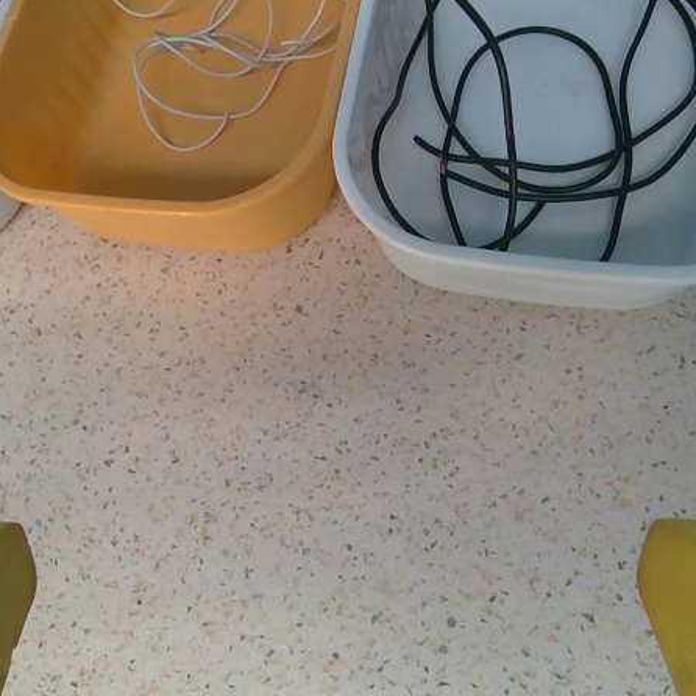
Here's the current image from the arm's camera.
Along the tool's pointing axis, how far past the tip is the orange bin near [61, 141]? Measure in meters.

It's 0.251m.

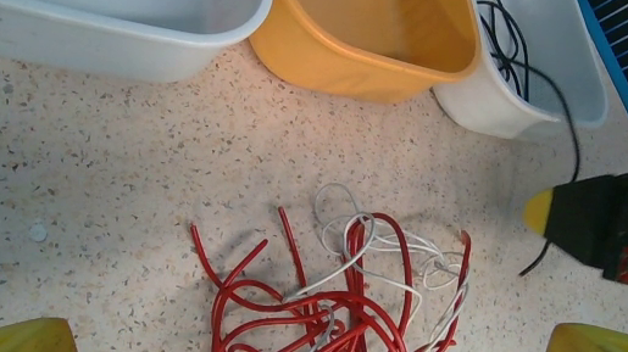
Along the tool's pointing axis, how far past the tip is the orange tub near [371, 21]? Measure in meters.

It's 0.322m.

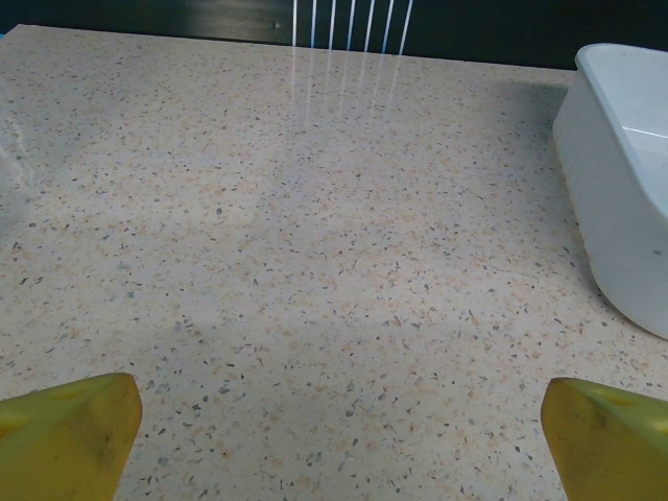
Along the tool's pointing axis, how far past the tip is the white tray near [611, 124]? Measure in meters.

It's 0.163m.

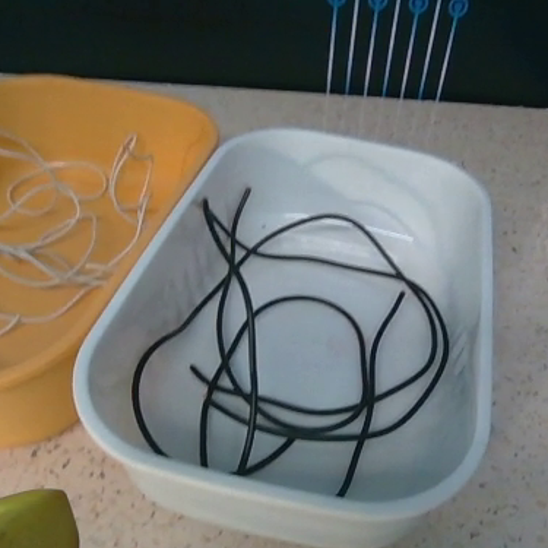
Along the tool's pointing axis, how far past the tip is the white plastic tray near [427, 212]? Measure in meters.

It's 0.291m.

